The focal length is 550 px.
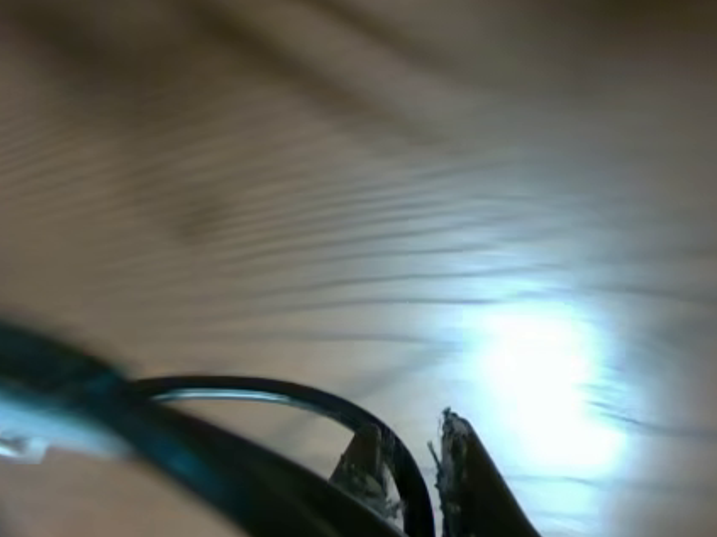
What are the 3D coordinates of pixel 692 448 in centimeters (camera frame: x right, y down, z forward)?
(11.5, 6.2, 17.9)

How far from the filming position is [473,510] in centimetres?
6.3

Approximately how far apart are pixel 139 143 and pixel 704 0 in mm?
190

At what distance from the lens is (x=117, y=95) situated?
21.1 cm

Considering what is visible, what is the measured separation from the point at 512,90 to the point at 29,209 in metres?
0.21

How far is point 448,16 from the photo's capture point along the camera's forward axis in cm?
15.8

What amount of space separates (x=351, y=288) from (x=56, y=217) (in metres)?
0.14

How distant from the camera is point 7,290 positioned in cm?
27.8

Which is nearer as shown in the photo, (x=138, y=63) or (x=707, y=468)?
(x=707, y=468)

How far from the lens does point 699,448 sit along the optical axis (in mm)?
178

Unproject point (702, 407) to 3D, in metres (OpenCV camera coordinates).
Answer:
(0.114, 0.046, 0.172)

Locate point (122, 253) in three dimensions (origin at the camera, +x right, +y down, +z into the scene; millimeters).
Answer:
(-99, -6, 241)

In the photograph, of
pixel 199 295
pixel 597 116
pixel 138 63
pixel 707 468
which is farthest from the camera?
pixel 199 295

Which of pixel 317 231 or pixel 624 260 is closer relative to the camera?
pixel 624 260

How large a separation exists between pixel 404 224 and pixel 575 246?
2.22 inches

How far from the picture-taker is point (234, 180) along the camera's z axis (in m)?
0.21

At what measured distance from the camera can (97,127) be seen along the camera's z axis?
0.722 ft

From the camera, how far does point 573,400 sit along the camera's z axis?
7.43 inches

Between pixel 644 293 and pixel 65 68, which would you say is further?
pixel 65 68

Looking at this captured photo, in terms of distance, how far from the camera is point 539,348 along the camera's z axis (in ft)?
0.61

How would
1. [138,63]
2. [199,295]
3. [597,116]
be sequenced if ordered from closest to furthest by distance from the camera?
[597,116] < [138,63] < [199,295]

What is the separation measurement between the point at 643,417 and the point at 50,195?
0.25 metres

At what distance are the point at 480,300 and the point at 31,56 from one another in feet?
0.63
